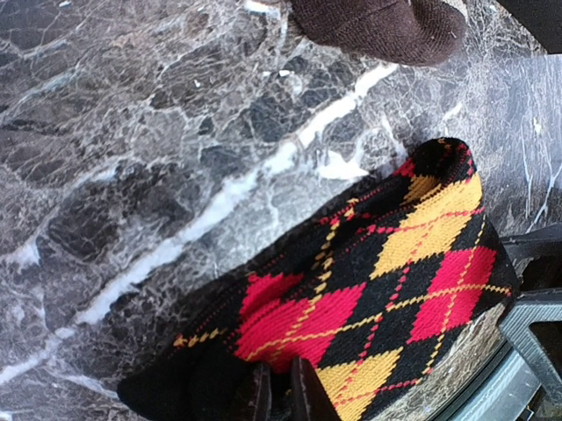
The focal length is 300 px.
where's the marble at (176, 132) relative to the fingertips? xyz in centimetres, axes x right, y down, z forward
(-2.7, -7.4, -2.0)
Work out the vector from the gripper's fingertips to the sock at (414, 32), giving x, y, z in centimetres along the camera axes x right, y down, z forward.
(4.3, -11.1, -1.5)
